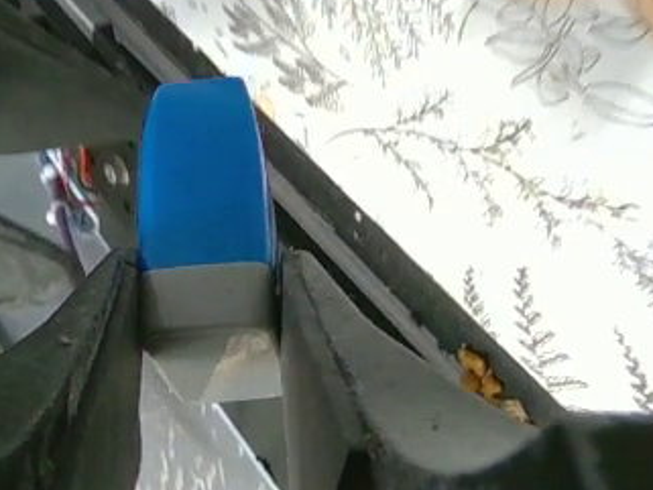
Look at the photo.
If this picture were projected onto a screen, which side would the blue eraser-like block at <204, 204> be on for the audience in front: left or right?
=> Left.
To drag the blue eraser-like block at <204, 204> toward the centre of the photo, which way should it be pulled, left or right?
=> Right.
